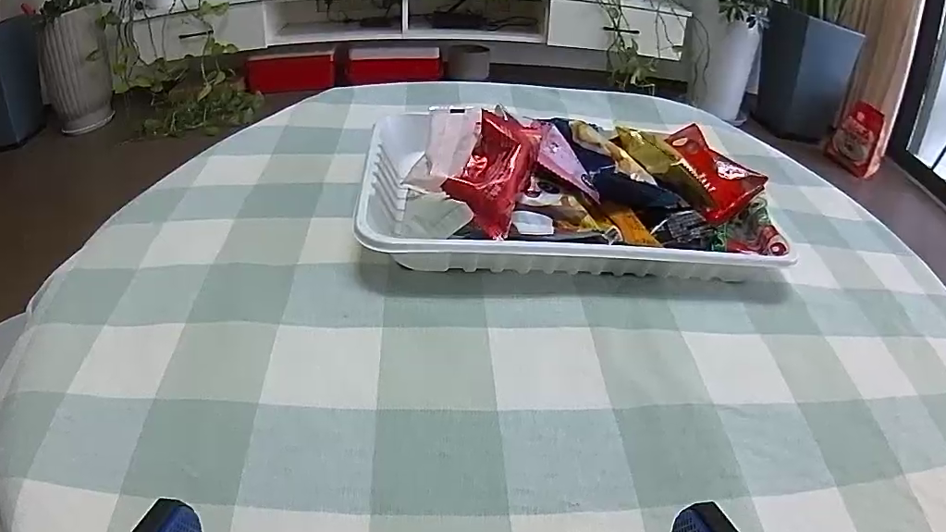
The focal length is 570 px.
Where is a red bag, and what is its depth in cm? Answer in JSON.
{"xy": [490, 183], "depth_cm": 30.7}
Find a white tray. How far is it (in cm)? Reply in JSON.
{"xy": [398, 137], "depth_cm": 44.0}
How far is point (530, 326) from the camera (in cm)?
29.2
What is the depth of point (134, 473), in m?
0.220
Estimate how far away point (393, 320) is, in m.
0.297
